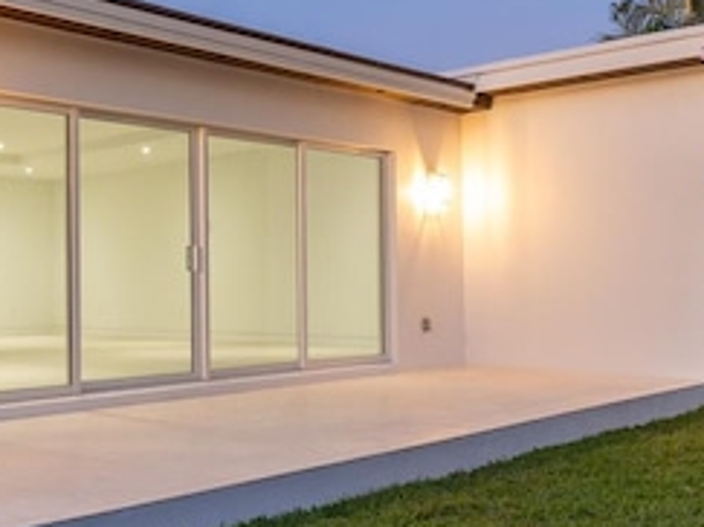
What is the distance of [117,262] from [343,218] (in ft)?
8.06

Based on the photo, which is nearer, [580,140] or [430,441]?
[430,441]

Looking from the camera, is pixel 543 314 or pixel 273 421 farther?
pixel 543 314

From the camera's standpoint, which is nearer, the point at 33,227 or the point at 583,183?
the point at 33,227

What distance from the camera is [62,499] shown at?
4.26 metres

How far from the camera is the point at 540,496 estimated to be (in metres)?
5.24

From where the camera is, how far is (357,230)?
393 inches

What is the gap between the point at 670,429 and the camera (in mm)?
7675

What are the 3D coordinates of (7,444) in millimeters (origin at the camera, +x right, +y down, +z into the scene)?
(-1982, 1041, 5613)

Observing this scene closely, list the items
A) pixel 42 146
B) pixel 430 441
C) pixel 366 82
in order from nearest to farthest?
1. pixel 430 441
2. pixel 42 146
3. pixel 366 82

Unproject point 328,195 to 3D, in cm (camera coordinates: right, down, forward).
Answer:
(-24, -63, 958)

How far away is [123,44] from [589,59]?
4.50 meters

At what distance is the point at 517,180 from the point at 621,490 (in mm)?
5498

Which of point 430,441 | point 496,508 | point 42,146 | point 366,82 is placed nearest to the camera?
point 496,508

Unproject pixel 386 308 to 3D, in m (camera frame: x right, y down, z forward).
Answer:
(0.31, 0.44, 9.99)

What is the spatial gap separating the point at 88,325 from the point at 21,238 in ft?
3.24

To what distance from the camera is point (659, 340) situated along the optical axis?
9.77 metres

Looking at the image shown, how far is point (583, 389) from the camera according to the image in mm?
8600

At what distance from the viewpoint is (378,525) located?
4.61 metres

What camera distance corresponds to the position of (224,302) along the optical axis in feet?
28.7

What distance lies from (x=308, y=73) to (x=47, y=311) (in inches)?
117

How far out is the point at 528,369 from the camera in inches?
404

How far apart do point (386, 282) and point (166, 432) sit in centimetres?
425
